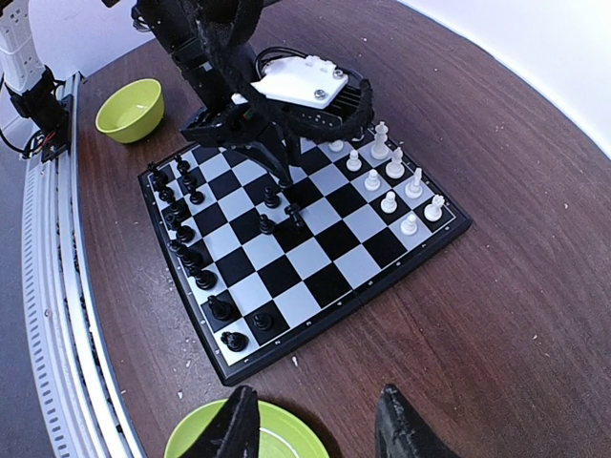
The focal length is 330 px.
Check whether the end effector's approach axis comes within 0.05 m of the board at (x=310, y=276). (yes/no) No.
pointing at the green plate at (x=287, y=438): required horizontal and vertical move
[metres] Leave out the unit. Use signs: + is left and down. 0.021, 0.169
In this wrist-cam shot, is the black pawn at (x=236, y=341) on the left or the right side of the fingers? left
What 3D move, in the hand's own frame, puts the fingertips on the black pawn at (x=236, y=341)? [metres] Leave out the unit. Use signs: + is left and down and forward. 0.066, 0.107, 0.137
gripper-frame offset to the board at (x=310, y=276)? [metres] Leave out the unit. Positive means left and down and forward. 0.002, 0.070, 0.185
